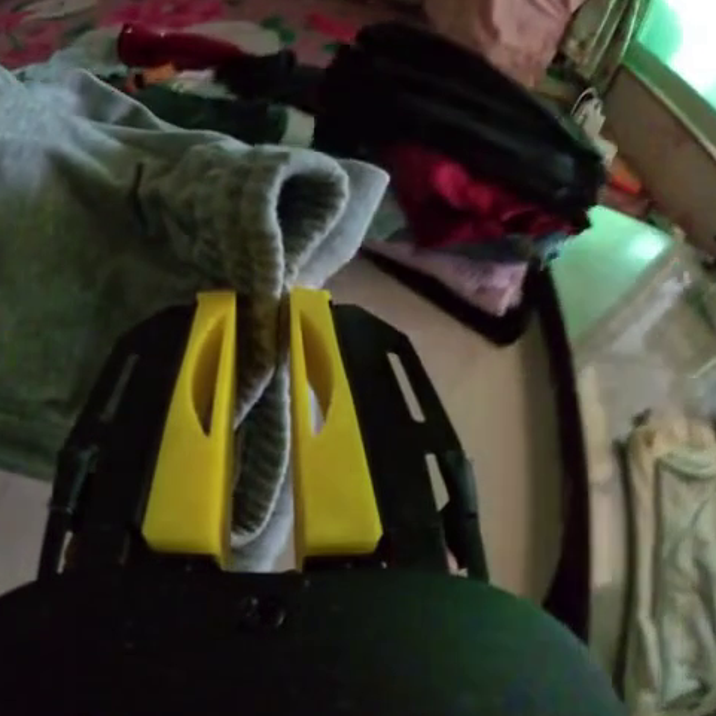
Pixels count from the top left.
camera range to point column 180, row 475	6.9 cm
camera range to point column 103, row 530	5.9 cm
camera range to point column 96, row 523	6.0 cm
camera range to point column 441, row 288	56.3 cm
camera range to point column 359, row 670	4.6 cm
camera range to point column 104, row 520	6.1 cm
